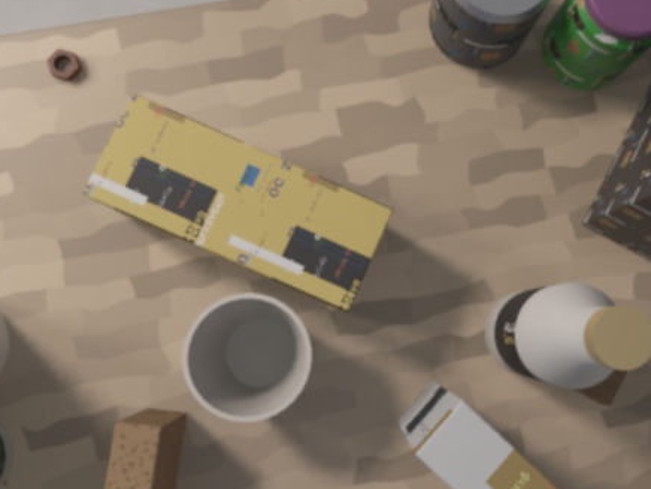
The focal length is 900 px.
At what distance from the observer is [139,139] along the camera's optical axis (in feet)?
1.83

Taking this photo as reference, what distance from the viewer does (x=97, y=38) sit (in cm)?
66.3

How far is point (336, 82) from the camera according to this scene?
25.83 inches

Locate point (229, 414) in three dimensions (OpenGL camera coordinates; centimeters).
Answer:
(-5.6, -10.1, -54.8)

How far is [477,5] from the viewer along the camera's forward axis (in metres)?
0.55

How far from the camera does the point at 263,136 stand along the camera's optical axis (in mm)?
654

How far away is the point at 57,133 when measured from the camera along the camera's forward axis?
65.7cm

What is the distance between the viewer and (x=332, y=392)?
2.089 feet

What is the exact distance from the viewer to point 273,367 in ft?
2.08

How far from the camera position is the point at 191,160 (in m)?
0.56
